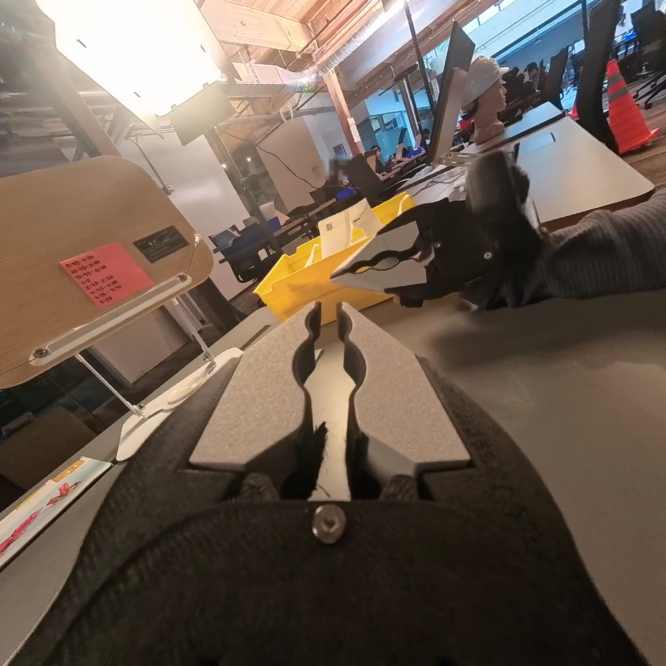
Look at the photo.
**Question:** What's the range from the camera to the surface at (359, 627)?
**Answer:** 3.9 cm

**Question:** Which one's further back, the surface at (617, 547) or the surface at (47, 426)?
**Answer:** the surface at (47, 426)

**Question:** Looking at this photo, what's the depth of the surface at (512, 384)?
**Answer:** 20.7 cm

